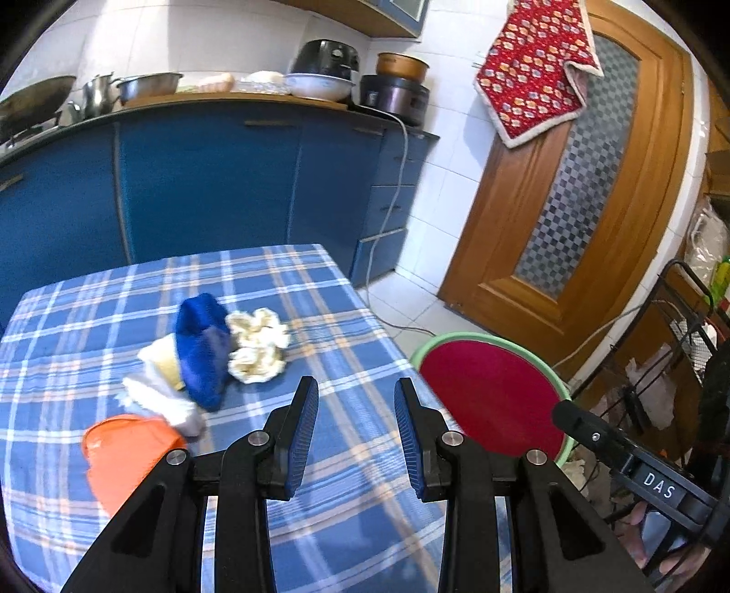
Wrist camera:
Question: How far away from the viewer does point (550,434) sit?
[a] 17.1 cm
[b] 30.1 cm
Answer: [b] 30.1 cm

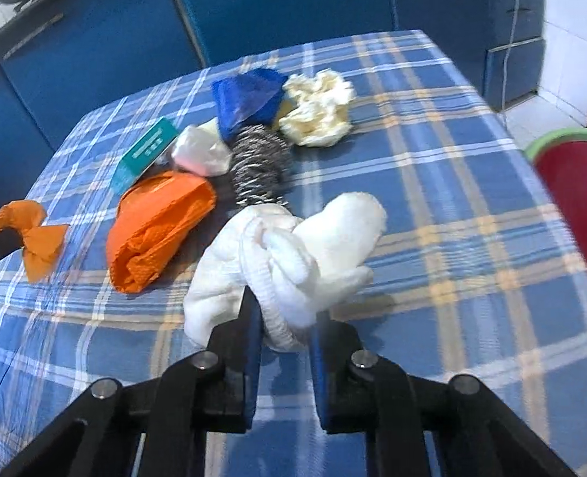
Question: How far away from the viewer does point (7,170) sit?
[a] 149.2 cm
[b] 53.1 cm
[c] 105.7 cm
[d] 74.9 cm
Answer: [b] 53.1 cm

